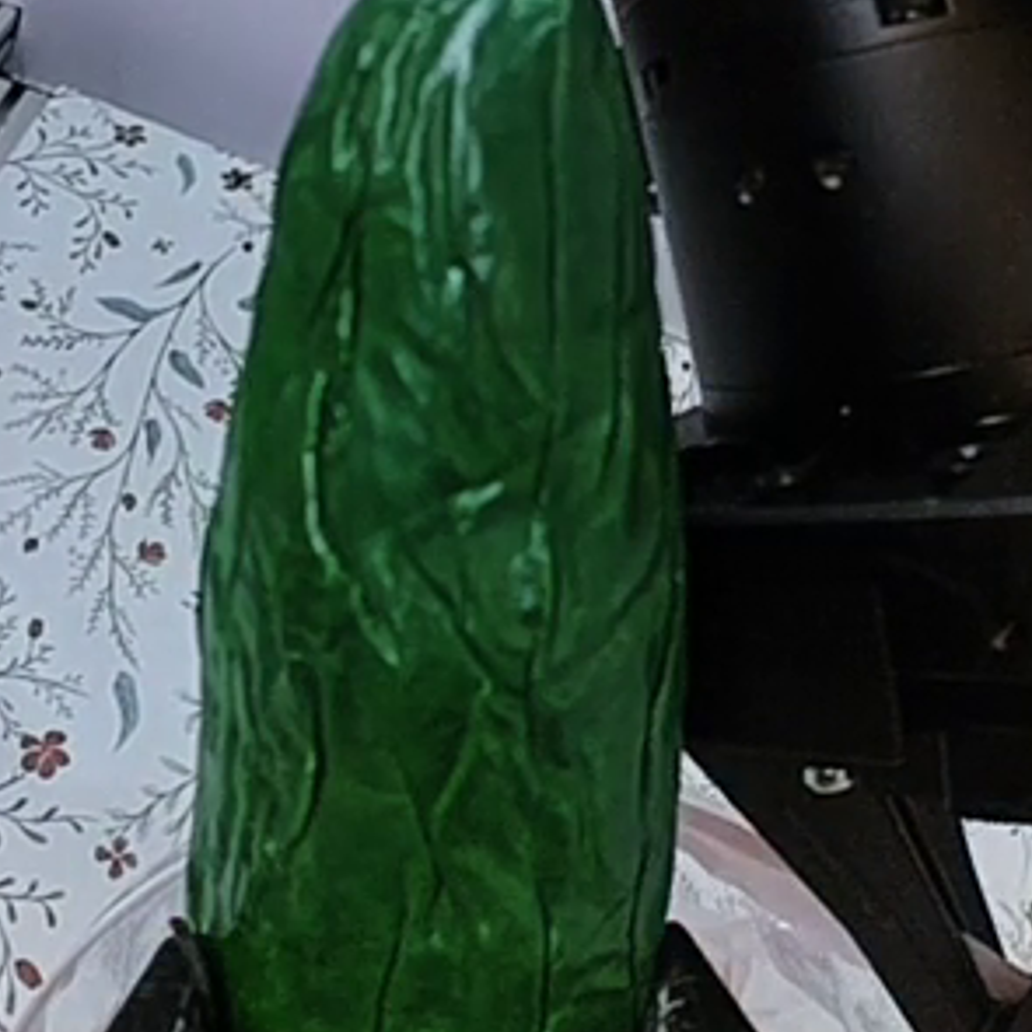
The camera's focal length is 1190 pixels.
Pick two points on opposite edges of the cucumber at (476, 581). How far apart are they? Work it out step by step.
Actual span ≈ 3.2 cm
Edge pixels: (205, 571), (680, 589)
Span in pixels = √((680 - 205)² + (589 - 571)²) = 475 px
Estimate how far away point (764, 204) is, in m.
0.107
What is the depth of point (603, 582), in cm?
7.3
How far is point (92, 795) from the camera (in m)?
0.400
